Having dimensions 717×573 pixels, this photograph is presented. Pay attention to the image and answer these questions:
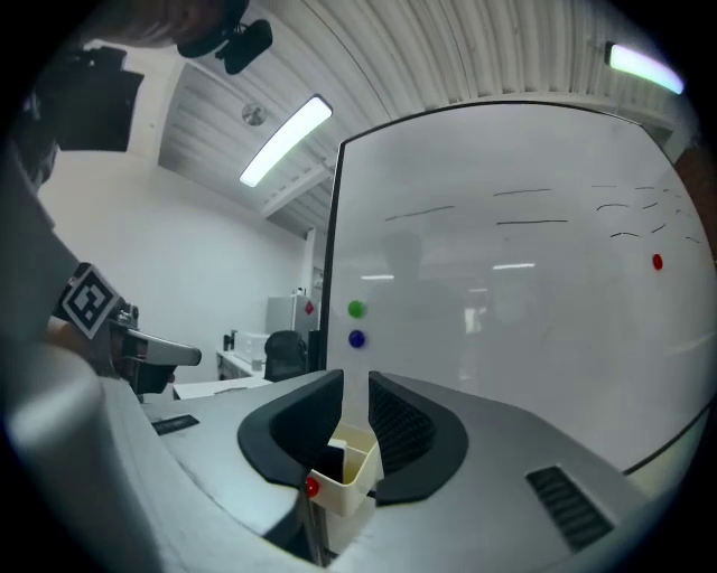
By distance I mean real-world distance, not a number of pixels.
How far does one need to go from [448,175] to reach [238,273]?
2.649m

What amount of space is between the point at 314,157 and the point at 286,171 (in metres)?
0.541

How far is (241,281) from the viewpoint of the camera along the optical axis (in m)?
2.140

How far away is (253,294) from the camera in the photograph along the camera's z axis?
2.265 m

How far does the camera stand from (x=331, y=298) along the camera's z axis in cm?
33.5

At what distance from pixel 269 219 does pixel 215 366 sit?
239.7 cm

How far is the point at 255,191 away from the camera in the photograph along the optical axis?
2.165 metres

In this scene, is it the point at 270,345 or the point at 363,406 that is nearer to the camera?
the point at 363,406

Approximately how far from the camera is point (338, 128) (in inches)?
54.44

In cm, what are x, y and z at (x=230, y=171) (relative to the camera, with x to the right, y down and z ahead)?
(-174.0, -153.1, 169.1)

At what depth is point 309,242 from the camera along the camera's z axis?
322.5cm

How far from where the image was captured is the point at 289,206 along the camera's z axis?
263.2cm

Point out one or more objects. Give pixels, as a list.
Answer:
- box [352, 476]

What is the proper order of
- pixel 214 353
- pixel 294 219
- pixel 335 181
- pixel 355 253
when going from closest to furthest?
pixel 355 253
pixel 335 181
pixel 214 353
pixel 294 219

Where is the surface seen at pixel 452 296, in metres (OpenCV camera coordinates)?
(0.137, 0.016, 0.232)

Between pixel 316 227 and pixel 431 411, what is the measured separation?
3583 mm

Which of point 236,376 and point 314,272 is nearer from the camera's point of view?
point 236,376

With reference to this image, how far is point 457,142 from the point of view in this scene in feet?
0.916
